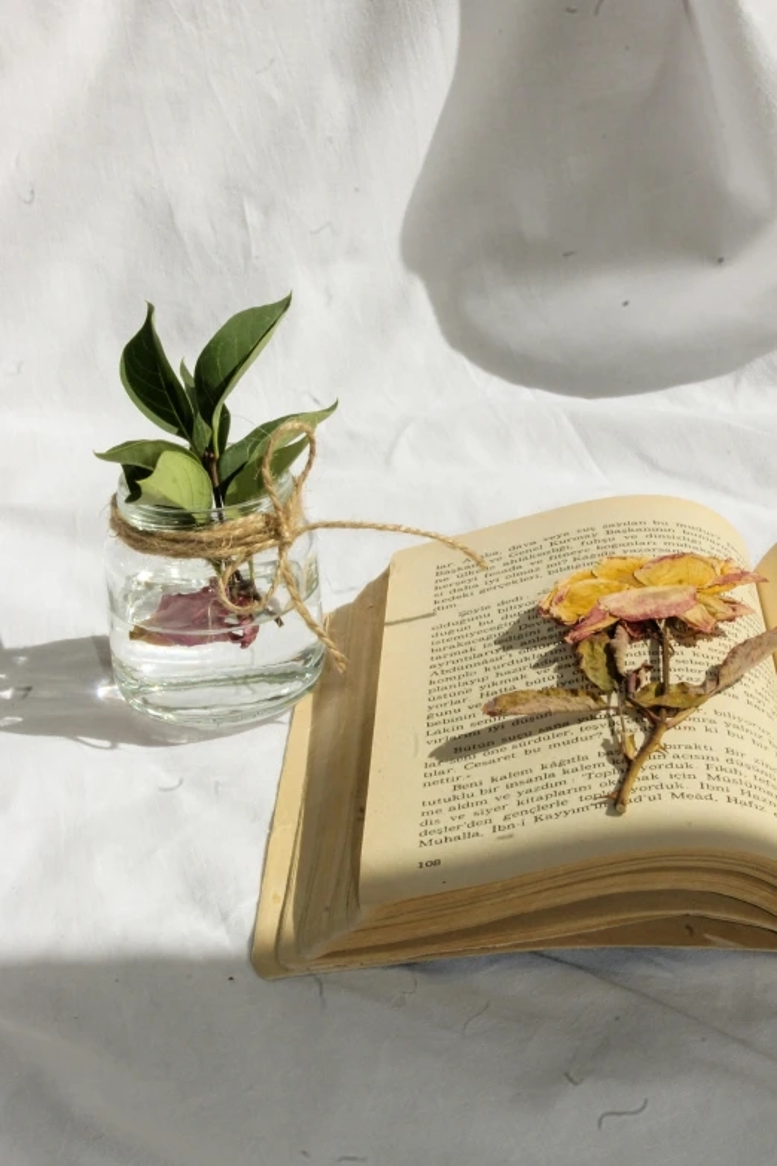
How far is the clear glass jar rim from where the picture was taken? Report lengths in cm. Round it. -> 56 cm
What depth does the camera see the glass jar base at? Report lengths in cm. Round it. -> 60 cm
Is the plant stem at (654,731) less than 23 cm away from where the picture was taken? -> No
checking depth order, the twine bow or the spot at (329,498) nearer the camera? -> The twine bow
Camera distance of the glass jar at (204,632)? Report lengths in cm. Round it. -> 59 cm
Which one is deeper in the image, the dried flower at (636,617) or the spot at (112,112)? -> The spot at (112,112)
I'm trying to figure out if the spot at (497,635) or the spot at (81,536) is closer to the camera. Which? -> The spot at (497,635)
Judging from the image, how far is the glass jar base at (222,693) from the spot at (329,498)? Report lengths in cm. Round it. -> 16 cm
